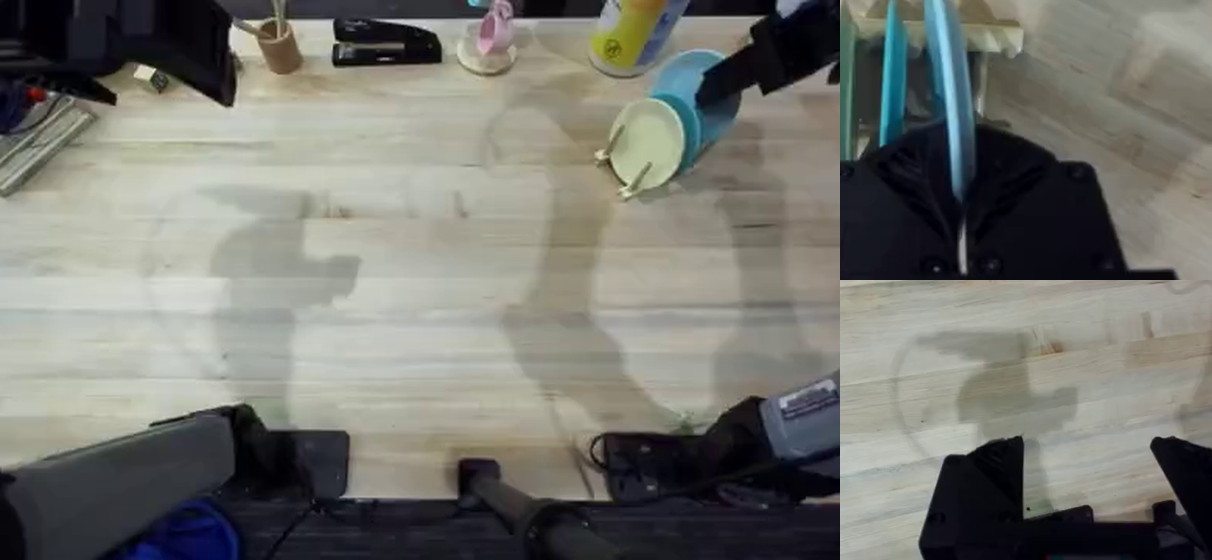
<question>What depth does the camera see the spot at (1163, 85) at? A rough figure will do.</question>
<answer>13 in</answer>
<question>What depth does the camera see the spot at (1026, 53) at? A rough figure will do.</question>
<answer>12 in</answer>
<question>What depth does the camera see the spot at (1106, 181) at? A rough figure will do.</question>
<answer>13 in</answer>
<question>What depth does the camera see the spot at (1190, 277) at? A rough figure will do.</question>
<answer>15 in</answer>
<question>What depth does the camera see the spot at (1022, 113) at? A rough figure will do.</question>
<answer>13 in</answer>
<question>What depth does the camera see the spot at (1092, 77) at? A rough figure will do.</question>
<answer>12 in</answer>
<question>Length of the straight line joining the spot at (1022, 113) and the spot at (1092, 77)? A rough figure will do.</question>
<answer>2 in</answer>
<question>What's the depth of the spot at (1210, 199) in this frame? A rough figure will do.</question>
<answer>14 in</answer>
